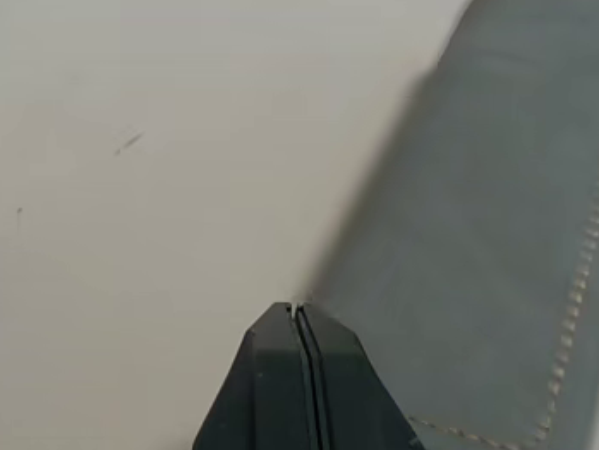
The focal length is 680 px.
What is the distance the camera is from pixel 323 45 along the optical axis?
0.825 ft

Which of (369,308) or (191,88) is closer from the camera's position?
(369,308)

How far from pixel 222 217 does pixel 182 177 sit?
0.023 meters

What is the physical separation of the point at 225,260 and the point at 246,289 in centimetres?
1.3

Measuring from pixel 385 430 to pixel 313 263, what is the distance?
9.1 cm

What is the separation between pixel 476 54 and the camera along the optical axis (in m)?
0.188

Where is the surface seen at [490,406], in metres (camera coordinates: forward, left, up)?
(0.118, -0.033, -0.031)

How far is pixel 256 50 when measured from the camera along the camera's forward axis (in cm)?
25.4

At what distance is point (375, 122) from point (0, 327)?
126 mm

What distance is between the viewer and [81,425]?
150 millimetres

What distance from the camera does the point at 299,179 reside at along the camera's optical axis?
20.1cm

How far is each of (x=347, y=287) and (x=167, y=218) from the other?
0.082 metres

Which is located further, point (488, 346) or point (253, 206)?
point (253, 206)

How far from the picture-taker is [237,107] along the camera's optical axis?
231 millimetres

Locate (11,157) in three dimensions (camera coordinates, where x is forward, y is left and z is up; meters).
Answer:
(0.224, 0.098, 0.023)

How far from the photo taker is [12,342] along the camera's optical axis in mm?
169

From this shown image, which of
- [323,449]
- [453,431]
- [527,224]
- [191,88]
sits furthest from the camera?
[191,88]

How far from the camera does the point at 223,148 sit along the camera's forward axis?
21.7 centimetres

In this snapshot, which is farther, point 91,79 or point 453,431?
point 91,79

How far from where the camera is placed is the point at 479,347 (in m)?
0.127

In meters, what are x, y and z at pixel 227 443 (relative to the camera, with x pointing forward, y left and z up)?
(0.083, 0.009, -0.028)

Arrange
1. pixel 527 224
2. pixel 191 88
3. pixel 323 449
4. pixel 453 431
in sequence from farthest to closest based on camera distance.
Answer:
pixel 191 88 → pixel 527 224 → pixel 453 431 → pixel 323 449

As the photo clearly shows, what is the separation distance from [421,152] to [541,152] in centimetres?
2.6
